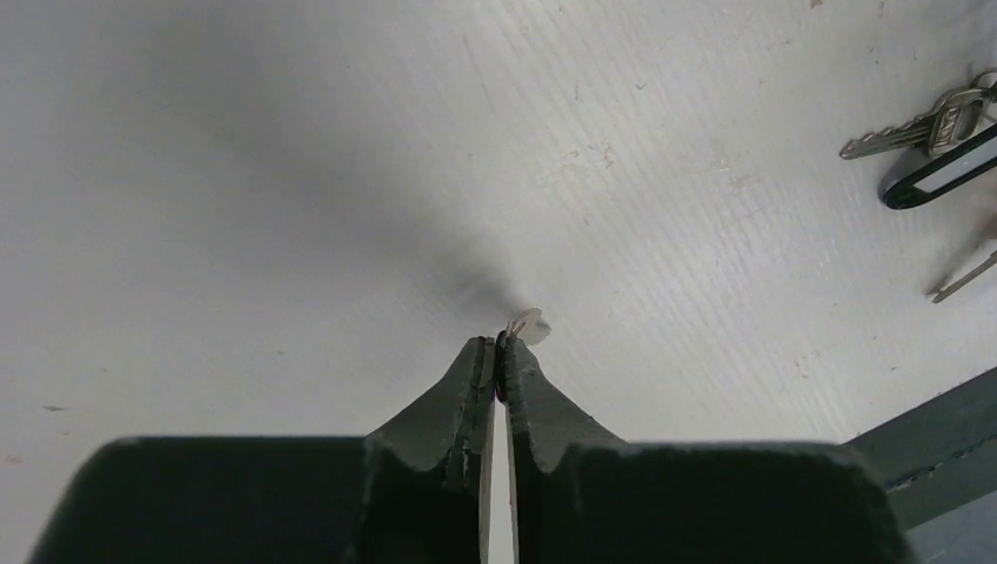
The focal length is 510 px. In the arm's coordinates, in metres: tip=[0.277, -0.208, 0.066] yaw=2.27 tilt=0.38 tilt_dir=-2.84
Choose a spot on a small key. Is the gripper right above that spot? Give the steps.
Small key: at (954, 287)
Spot straight below the gripper: (481, 270)
Gap right in the image ≈ 0.214 m
Gap up in the image ≈ -0.024 m
Image right, in the arm's axes = (cos(yaw), sin(yaw)) = (cos(2.27), sin(2.27)) = (-0.644, 0.765)
Image up, in the arm's axes = (-sin(yaw), cos(yaw)) = (-0.765, -0.644)
Move = gap right × image right + gap up × image up = 0.214 × (-0.644, 0.765) + (-0.024) × (-0.765, -0.644) = (-0.119, 0.179) m
Goal = tip + move = (0.277, -0.208) + (-0.119, 0.179) = (0.158, -0.029) m
Length of the move = √((-0.119)² + 0.179²) = 0.215 m
Lined up (within 0.02 m)? 0.215 ≥ 0.02, so no
